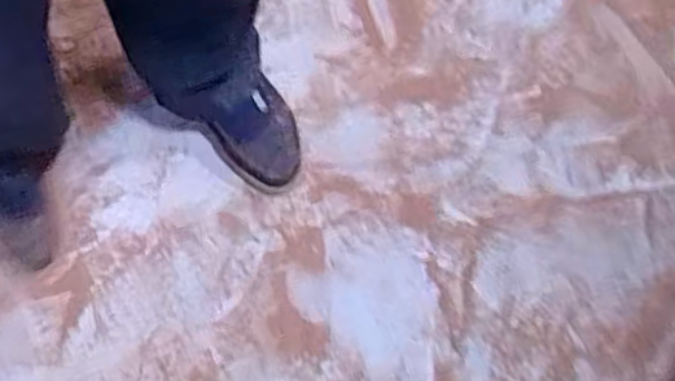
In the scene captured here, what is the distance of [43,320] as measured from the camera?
868 millimetres

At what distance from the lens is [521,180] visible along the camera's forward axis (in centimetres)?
97.3

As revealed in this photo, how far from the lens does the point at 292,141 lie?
3.111 ft

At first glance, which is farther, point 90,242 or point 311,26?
point 311,26

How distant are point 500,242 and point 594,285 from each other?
120 mm

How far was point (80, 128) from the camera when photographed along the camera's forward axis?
3.203 feet

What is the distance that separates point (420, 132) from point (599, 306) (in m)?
0.302

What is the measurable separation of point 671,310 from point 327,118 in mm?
476

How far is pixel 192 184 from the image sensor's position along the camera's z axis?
0.945m

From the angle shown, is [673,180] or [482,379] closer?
[482,379]

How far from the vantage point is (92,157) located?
3.157 feet

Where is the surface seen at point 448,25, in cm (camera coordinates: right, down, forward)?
(13.7, -21.0, 103.7)

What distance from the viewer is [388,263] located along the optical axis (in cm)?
93.3

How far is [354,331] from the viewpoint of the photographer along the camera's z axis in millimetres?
896

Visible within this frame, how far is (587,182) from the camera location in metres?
0.982

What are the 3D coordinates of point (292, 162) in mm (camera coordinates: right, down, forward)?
(-60, -33, 942)

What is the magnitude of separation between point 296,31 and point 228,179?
0.224 meters

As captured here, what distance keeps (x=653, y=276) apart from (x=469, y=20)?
396 mm

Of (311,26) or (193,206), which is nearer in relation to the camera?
(193,206)

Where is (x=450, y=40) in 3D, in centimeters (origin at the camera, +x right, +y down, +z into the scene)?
(13.8, -18.9, 102.9)

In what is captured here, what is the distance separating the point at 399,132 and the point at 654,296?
0.364m
